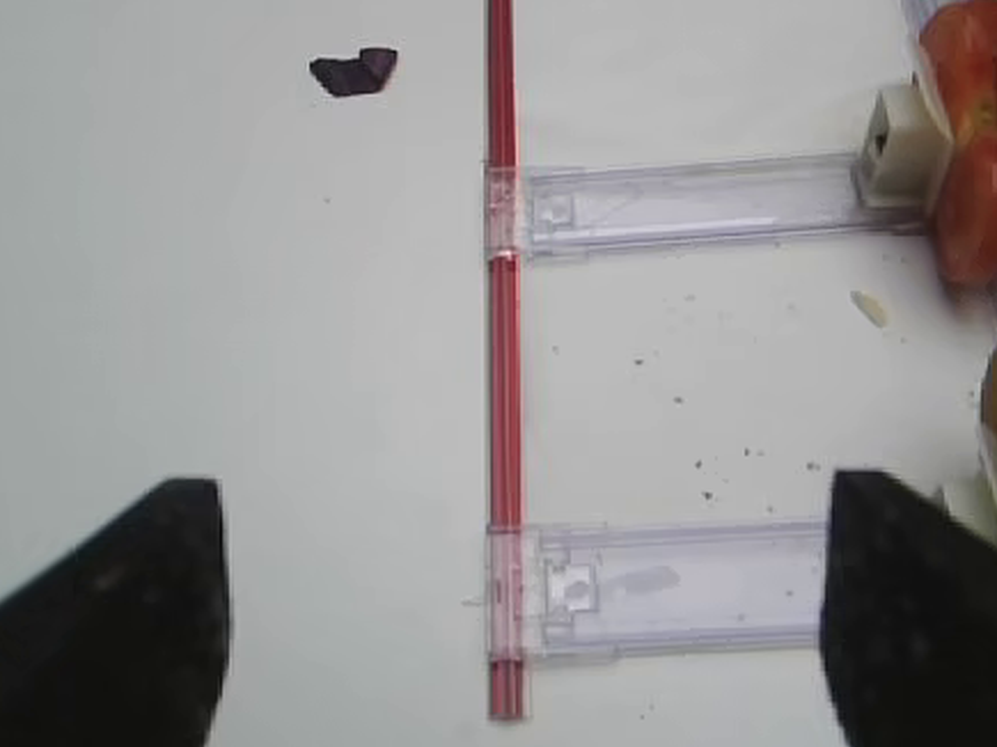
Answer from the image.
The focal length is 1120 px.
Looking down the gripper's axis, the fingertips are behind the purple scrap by 35 cm.
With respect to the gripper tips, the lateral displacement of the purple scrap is 6 cm left.
